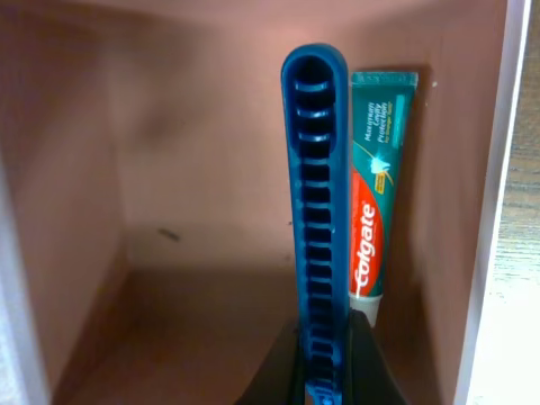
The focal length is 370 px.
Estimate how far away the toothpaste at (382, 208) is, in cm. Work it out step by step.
Physical size ≈ 12.7 cm
Edge pixels: (381, 296), (384, 72)
Size in pixels = √((384 - 381)² + (296 - 72)²) = 224 px
Distance from the camera = focal length × physical size / size in pixels = 370 × 12.7 / 224 = 21.0 cm
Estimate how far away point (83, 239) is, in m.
0.199
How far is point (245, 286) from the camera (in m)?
0.241
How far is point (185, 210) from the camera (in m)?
0.231
